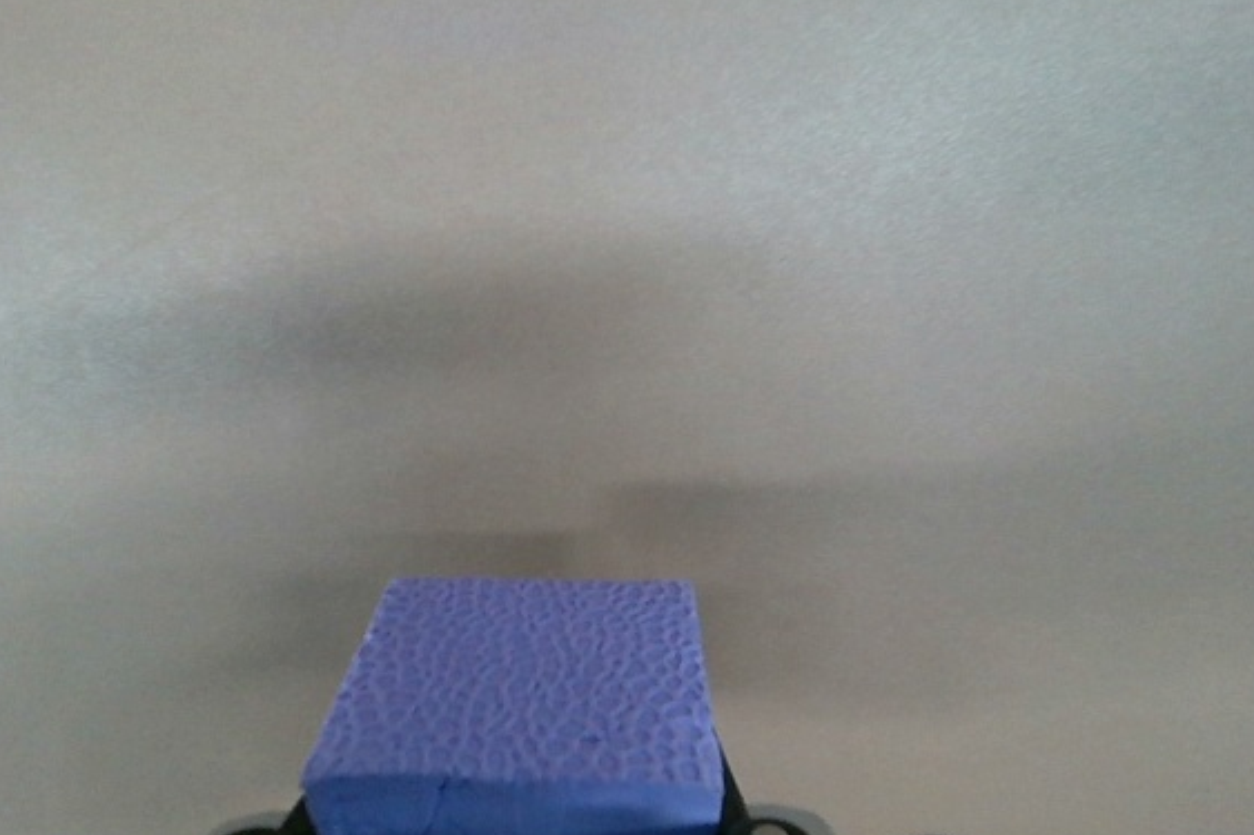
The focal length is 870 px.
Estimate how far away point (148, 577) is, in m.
0.24
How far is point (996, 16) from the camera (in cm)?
18.7
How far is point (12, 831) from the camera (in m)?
0.26
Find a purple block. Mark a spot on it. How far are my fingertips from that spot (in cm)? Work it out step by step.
Where the fingertips would meet: pixel (532, 753), depth ≈ 16.4 cm
Purple block: pixel (511, 782), depth ≈ 12.1 cm
Ahead = object depth - fingertip depth = 12.1 - 16.4 = -4.3 cm
Right of the fingertips ≈ 0.0 cm
Down from the fingertips ≈ -1.1 cm
Distance = sqrt(ahead^2 + right^2 + down^2) = sqrt((-4.3)^2 + 0.0^2 + (-1.1)^2) = 4.4 cm
